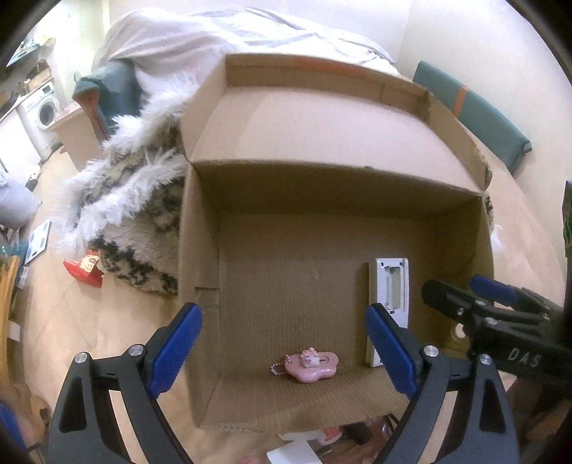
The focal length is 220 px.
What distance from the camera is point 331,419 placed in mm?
116

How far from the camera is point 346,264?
0.232 meters

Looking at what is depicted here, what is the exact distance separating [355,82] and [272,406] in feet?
1.192

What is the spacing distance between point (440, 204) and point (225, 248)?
0.775 ft

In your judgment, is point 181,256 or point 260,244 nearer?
point 181,256

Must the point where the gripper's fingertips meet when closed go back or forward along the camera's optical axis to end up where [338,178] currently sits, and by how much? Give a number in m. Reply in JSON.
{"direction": "forward", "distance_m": 0.024}

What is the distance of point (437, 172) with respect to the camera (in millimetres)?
156

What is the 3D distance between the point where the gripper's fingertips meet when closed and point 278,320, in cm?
9.4

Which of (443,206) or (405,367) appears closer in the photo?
(405,367)

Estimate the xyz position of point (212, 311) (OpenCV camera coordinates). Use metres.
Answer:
(-0.064, 0.062, 0.185)

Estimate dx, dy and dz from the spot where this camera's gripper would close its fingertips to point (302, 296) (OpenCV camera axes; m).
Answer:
(0.020, 0.020, 0.091)

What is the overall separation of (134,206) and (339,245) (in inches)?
8.55

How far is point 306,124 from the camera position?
16.7cm

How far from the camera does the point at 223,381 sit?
0.580ft

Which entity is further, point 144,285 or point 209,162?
point 144,285

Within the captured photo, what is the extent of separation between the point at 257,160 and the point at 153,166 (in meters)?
0.122

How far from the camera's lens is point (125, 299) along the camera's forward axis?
0.706ft

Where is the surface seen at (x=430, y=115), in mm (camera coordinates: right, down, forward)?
(210, -183, 224)

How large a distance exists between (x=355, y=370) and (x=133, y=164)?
1.112ft

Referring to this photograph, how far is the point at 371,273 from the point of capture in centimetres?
22.2

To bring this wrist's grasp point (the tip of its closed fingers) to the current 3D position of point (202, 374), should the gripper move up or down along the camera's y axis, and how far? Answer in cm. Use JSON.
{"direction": "down", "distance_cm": 6.4}

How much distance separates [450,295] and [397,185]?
0.096m

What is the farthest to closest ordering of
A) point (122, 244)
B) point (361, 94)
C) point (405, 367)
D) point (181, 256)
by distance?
point (361, 94), point (122, 244), point (181, 256), point (405, 367)

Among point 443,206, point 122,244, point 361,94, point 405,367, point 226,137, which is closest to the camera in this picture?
point 405,367

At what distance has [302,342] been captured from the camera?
0.210 m

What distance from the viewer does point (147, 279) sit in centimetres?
20.4

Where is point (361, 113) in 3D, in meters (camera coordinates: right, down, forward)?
(0.084, -0.140, 0.198)
